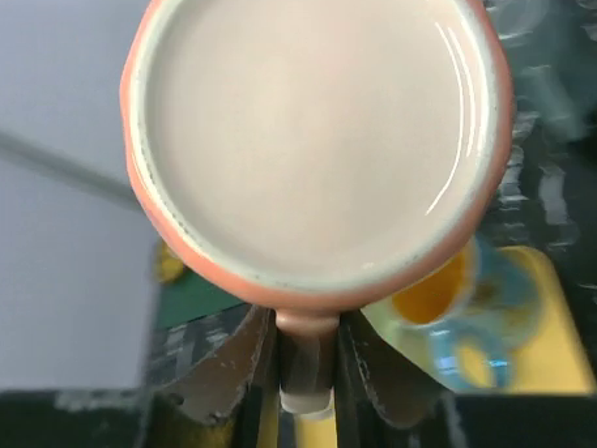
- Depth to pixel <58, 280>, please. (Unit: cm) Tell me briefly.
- Maybe 91 centimetres.
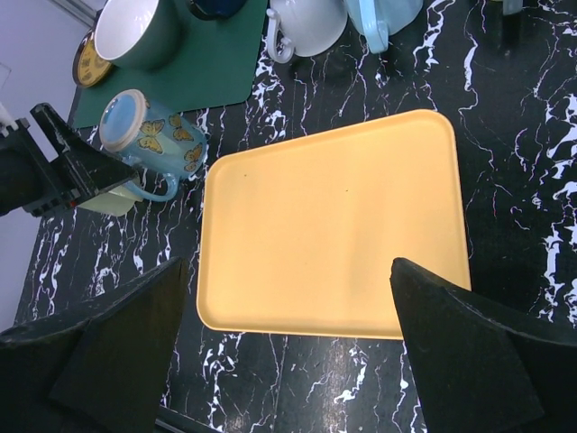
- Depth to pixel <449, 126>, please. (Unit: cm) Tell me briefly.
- Maybe 33 centimetres.
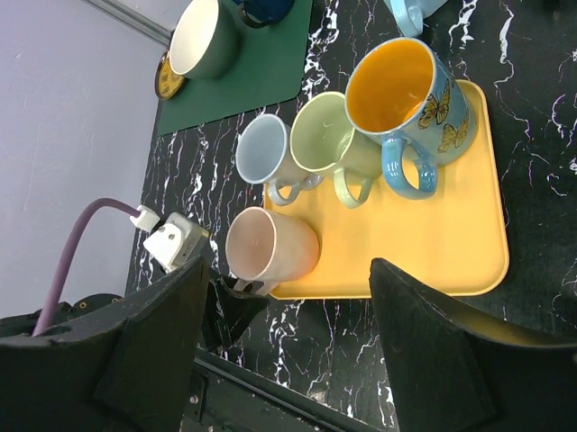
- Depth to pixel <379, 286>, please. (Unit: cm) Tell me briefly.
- Maybe 13 centimetres.
